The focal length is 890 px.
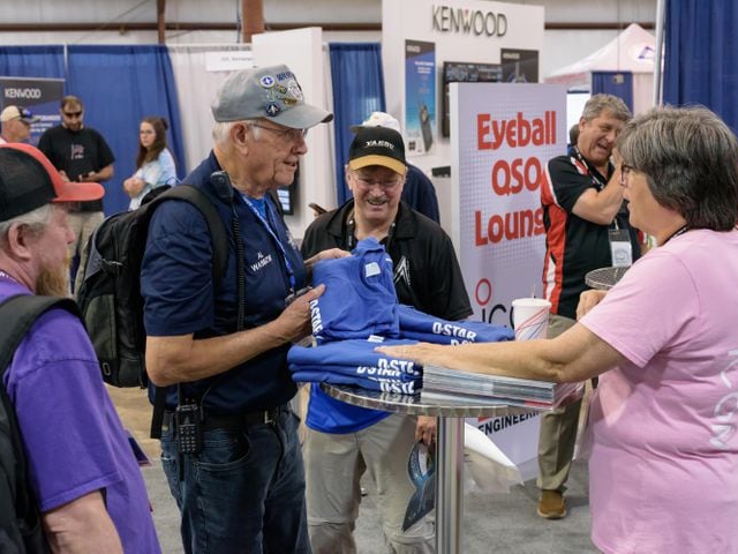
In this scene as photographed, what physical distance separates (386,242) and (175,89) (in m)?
7.28

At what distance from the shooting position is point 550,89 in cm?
368

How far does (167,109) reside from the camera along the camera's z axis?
9212 millimetres

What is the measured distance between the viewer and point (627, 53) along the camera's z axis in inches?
429

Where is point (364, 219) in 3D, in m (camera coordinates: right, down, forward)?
(-0.01, -0.16, 2.55)

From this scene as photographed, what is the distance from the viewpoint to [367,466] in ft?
8.13

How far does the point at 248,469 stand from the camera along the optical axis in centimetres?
185

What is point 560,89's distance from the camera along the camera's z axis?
3739 millimetres

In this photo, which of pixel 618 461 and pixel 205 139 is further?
pixel 205 139

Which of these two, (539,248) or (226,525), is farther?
(539,248)

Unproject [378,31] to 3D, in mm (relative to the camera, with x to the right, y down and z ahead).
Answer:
(162, -4047, 14742)

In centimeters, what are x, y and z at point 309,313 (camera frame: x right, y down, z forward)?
(-12, 7, 180)

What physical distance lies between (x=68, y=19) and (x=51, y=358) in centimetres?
1413

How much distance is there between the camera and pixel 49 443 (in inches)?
45.1

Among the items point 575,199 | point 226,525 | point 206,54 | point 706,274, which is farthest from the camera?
point 206,54

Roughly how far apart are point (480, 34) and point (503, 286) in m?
3.99

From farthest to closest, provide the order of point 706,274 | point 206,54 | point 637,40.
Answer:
point 637,40, point 206,54, point 706,274

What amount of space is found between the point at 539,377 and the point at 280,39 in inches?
194

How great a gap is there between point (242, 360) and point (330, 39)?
1319cm

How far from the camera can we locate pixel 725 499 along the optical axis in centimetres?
154

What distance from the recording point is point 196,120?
9379 millimetres

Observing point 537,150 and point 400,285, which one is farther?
point 537,150

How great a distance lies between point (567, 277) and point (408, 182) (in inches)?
33.1
